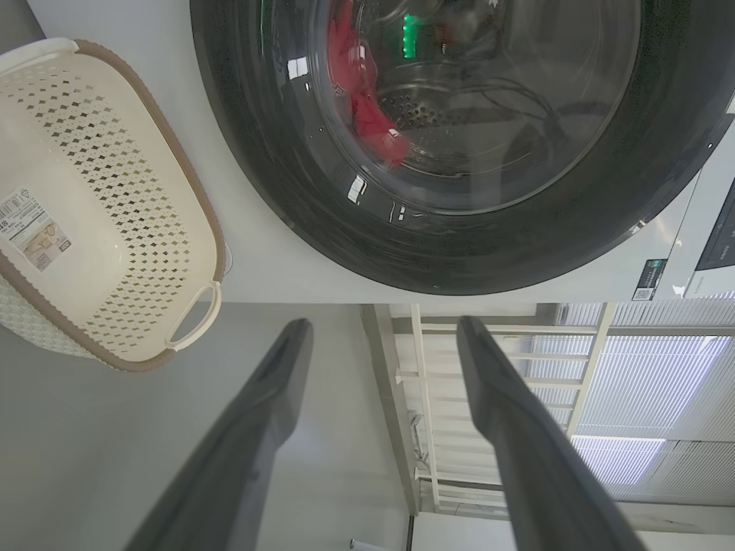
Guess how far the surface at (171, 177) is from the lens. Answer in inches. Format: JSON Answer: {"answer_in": 18.7}
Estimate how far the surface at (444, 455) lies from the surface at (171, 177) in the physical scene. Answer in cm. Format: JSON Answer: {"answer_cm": 254.6}
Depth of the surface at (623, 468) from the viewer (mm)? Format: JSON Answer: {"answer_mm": 2420}
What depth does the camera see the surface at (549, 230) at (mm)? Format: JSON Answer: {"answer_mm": 403}
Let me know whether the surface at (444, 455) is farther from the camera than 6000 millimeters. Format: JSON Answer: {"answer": false}
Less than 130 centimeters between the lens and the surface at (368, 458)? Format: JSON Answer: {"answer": false}
